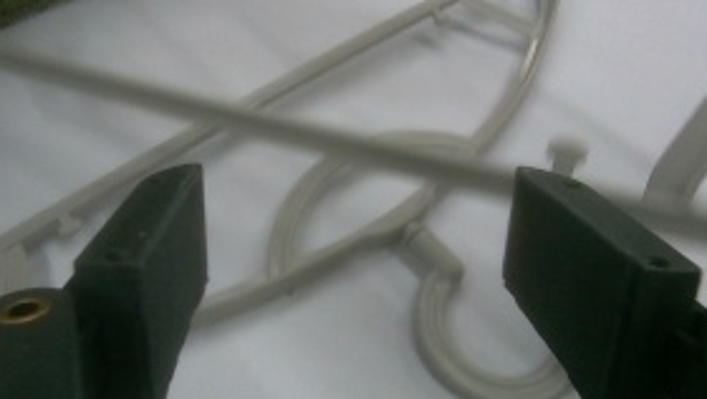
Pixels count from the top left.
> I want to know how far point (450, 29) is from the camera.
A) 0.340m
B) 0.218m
A) 0.340m
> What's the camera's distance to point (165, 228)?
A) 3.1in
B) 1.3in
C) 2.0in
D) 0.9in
A) 3.1in
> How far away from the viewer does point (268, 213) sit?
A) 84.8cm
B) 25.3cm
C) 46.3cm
B) 25.3cm
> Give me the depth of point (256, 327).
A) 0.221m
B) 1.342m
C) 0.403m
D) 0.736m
A) 0.221m
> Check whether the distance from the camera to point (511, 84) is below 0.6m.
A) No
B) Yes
B) Yes
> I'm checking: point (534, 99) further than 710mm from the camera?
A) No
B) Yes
A) No
